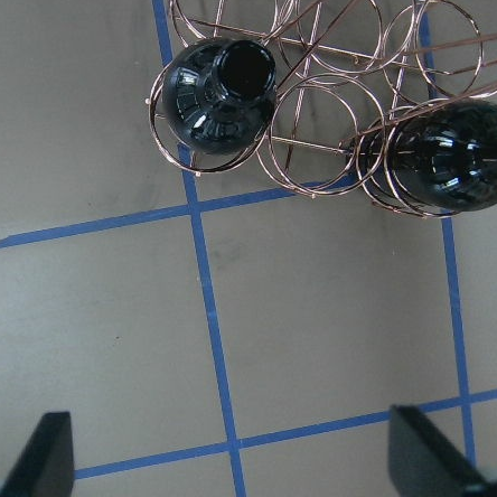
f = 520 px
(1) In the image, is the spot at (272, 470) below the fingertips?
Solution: yes
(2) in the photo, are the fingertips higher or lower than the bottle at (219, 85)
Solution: lower
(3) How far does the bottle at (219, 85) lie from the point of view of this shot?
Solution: 22.6 cm
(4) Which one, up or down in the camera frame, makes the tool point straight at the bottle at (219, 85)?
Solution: up
